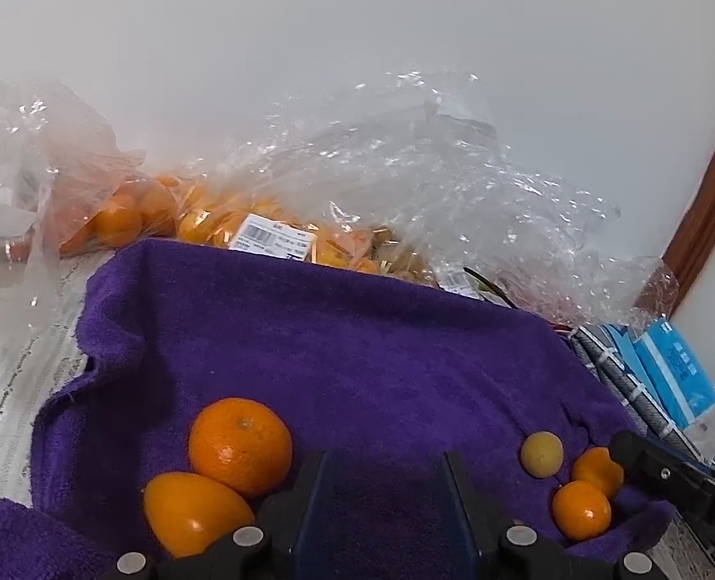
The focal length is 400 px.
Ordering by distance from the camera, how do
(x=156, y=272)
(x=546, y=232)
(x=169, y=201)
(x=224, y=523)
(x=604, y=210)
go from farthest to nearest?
(x=546, y=232)
(x=604, y=210)
(x=169, y=201)
(x=156, y=272)
(x=224, y=523)

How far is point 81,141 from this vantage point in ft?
0.639

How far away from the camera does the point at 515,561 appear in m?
0.061

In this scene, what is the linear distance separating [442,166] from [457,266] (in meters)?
0.111

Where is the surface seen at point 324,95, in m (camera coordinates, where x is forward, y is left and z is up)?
(0.343, 0.033, 0.187)

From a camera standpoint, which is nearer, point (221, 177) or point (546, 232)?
point (221, 177)

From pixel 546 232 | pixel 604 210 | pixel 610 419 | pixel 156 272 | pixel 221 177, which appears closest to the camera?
pixel 156 272

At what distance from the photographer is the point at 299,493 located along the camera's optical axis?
0.288 ft

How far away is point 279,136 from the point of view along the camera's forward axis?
0.345 m

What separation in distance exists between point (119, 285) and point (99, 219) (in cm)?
11.7

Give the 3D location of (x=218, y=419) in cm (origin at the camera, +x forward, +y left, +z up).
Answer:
(13.2, 5.1, -4.5)

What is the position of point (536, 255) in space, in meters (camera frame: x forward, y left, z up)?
(0.424, -0.204, 0.046)

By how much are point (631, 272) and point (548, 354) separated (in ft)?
1.185

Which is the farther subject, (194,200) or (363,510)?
(194,200)

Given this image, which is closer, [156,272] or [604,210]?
[156,272]

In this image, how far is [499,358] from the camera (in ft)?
0.976

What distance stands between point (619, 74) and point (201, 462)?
1.918 ft

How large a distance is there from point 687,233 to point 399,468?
0.678 m

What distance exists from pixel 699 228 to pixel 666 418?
0.481m

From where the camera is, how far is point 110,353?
0.125m

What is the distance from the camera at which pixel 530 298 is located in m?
0.373

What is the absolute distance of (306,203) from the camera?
327 millimetres

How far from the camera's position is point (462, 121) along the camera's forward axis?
38.2 cm
